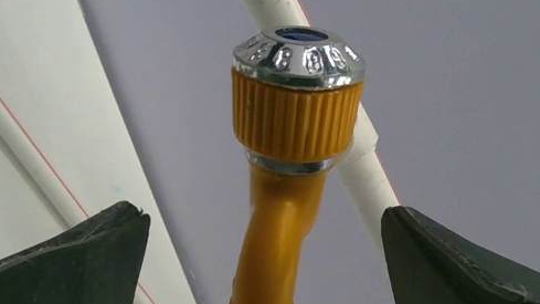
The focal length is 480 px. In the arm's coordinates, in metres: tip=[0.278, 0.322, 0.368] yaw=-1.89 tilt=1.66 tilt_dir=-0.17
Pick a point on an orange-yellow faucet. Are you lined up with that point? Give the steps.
Orange-yellow faucet: at (284, 213)
Spot straight below the gripper: (263, 208)
Gap right in the image ≈ -0.005 m, ignoring height (the point only appears right of the landing spot because of the viewpoint)
Gap up in the image ≈ -0.011 m
Image right, in the arm's axes = (cos(yaw), sin(yaw)) = (cos(-1.89), sin(-1.89)) = (-0.314, -0.949)
Image up, in the arm's axes = (-sin(yaw), cos(yaw)) = (0.949, -0.314)
Move = gap right × image right + gap up × image up = -0.005 × (-0.314, -0.949) + (-0.011) × (0.949, -0.314) = (-0.009, 0.008) m
New position = tip + move = (0.278, 0.322) + (-0.009, 0.008) = (0.269, 0.330) m
Length of the move = √((-0.009)² + 0.008²) = 0.012 m
Lined up (within 0.02 m)? 0.012 < 0.02, so yes
